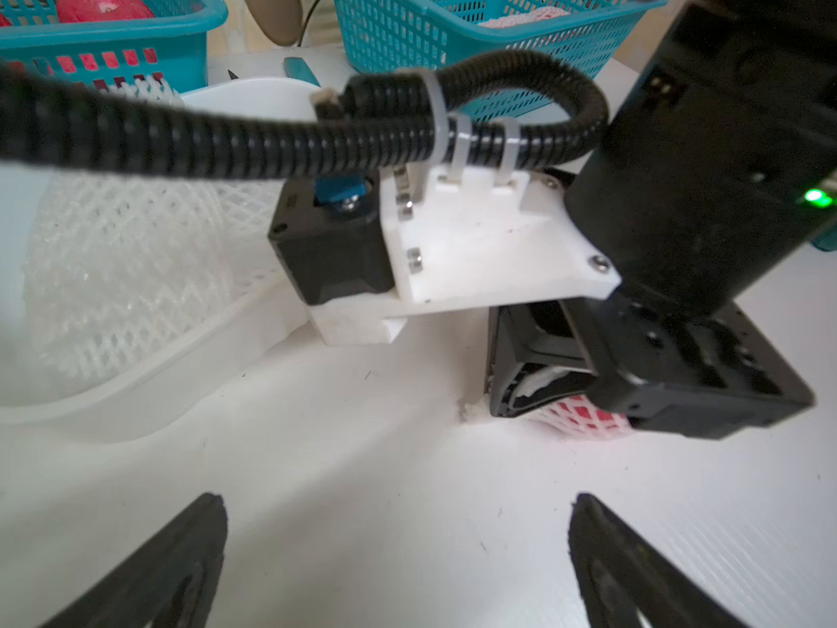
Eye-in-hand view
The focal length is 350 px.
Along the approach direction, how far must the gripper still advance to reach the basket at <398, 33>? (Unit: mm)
340
